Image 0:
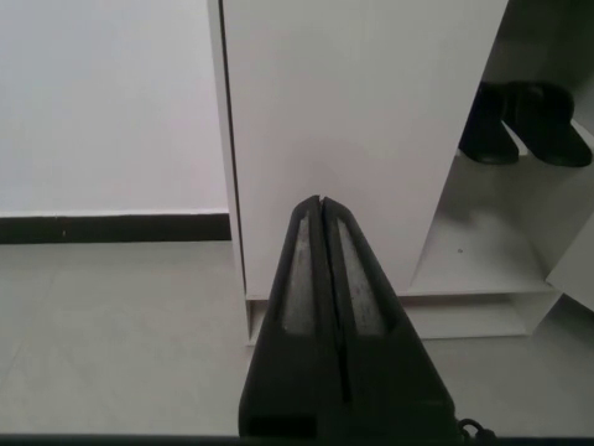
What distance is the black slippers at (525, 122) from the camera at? about 0.635 meters
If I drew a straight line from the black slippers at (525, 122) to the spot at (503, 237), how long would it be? about 0.252 meters
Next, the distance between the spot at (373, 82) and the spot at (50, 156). about 0.690 meters
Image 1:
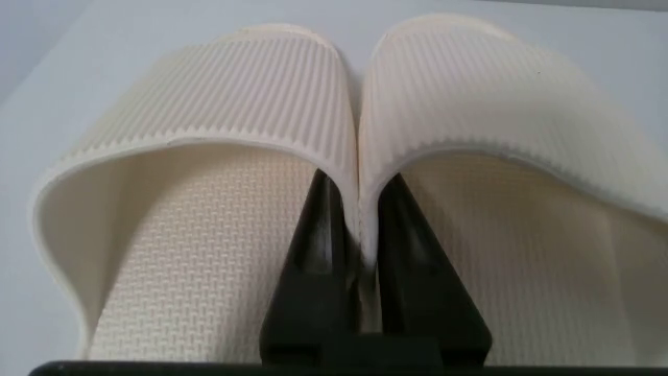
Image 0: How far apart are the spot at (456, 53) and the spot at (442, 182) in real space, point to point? about 0.168 meters
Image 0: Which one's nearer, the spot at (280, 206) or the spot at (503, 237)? the spot at (280, 206)
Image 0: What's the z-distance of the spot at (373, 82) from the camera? about 0.432 meters
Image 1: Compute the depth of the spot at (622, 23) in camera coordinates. about 0.219 meters
